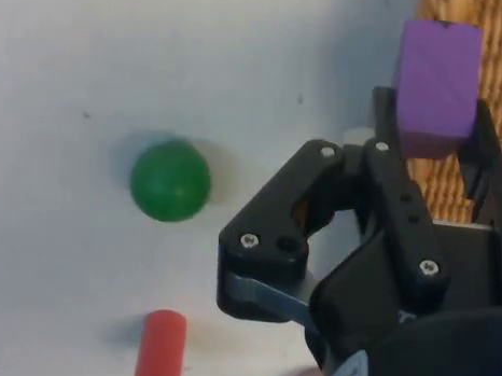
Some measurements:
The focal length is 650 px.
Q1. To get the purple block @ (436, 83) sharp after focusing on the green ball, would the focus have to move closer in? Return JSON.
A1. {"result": "yes"}

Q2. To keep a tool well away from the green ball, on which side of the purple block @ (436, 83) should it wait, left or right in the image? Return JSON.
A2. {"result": "right"}

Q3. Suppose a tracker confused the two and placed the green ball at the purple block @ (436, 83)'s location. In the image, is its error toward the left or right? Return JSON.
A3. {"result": "right"}

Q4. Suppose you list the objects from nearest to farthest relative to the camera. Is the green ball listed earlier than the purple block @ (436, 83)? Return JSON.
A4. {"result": "no"}

